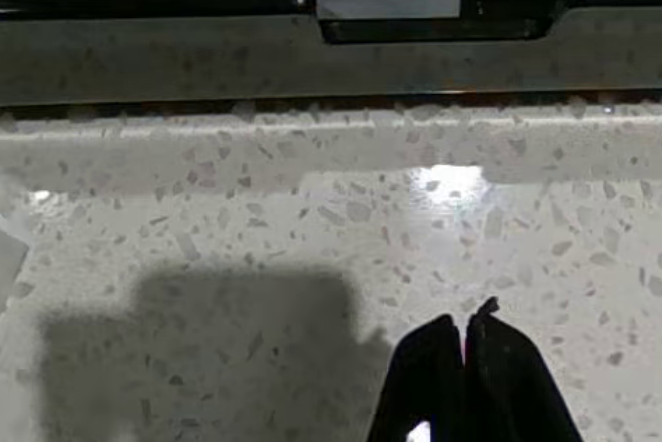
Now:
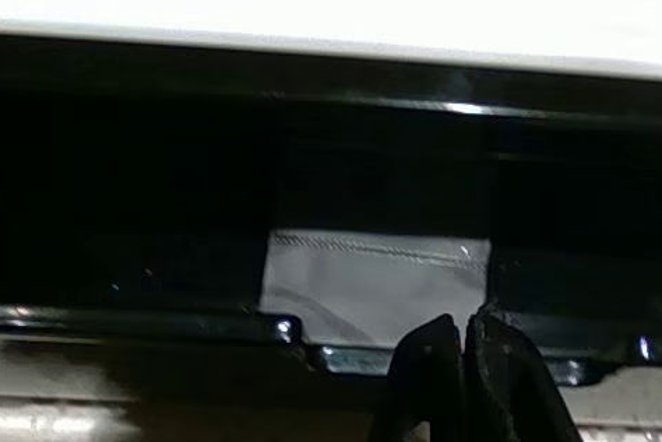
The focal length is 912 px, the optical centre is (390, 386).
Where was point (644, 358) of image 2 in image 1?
[580, 0]
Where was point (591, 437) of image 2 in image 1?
[557, 110]
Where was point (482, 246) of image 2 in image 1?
out of view
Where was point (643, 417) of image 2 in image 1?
[593, 77]
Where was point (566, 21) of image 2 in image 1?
out of view
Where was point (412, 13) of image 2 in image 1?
out of view
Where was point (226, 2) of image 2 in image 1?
out of view
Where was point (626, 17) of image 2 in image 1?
out of view
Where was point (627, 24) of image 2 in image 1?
out of view
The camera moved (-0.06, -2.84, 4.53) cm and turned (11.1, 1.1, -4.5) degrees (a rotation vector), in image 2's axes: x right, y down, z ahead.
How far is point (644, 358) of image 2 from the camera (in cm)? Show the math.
In image 1: (580, 0)
Lens distortion: small
With the camera's turn undone = (580, 0) rotated by (-11.1, -1.1, 4.5) degrees = (573, 210)
Disparity in y = 210 - 358 = -148 px
Pixels from centre = 210 - 386 = -176 px
Depth = (focal length · move down - pixels from centre · move ahead) / disparity = (912 · (-2.84) - (-176) · 4.53) / (-148) = (-2590.08 - (-797.28)) / (-148) = -1792.8 / (-148) = 12.1 cm
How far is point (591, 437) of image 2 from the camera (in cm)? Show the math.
In image 1: (557, 110)
Lens distortion: small
With the camera's turn undone = (557, 110) rotated by (-11.1, -1.1, 4.5) degrees = (547, 307)
Disparity in y = 307 - 437 = -130 px
Pixels from centre = 307 - 386 = -79 px
Depth = (focal length · move down - pixels from centre · move ahead) / disparity = (912 · (-2.84) - (-79) · 4.53) / (-130) = (-2590.08 - (-357.87)) / (-130) = -2232.21 / (-130) = 17.2 cm
